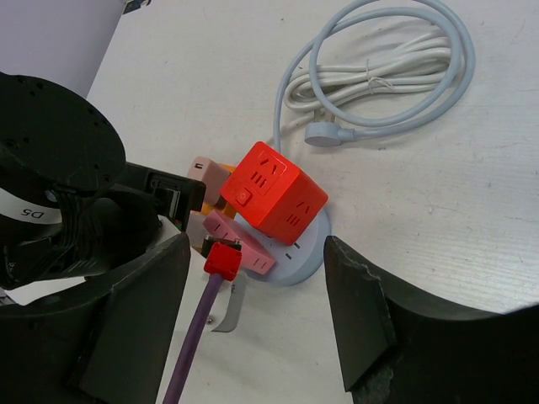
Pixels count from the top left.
[request] How far must the jaws travel forward to reach the level of the pink adapter? Reply in plain English.
[reply] Looks like 5.8 cm.
[request] How far is the red cube socket from the end of the gripper fingers? Reply in plain English.
[reply] I'd put it at 11.8 cm.
[request] Is the robot's tool lined up with the pink adapter, allowing 5 cm of error?
[reply] No
